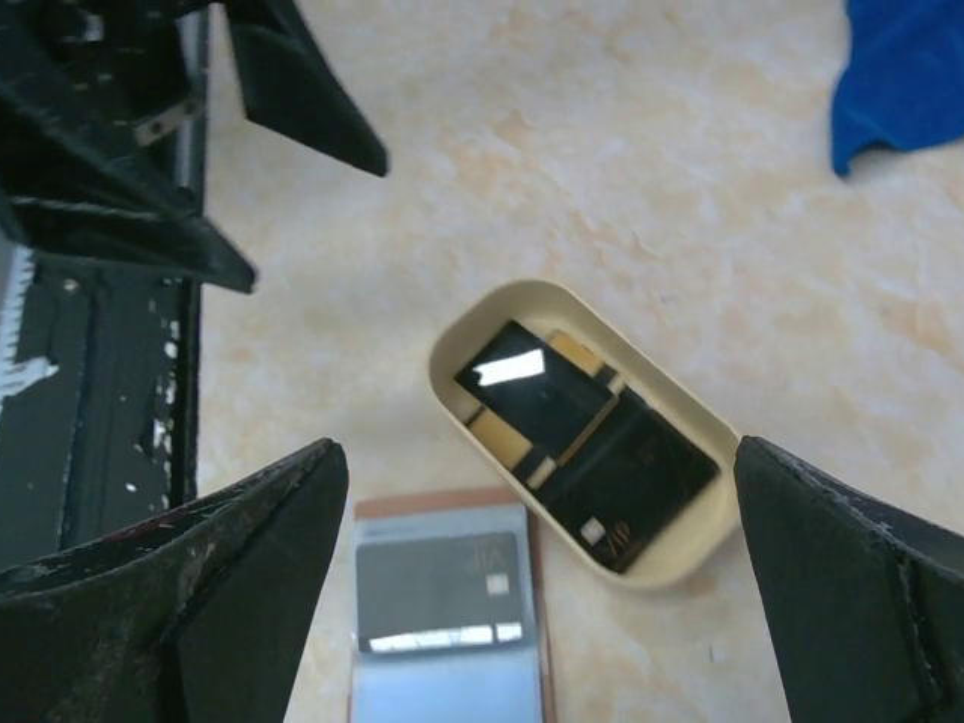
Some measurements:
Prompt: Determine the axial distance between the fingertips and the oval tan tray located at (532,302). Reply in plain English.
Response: For the fingertips to be even with the oval tan tray located at (532,302), the arm must advance 206 millimetres.

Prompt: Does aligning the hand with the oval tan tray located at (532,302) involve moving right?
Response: No.

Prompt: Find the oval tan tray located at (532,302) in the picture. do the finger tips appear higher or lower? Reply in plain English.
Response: The finger tips are lower in the picture.

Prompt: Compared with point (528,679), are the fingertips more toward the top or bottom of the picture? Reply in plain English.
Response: The fingertips are nearer the top of the picture than point (528,679).

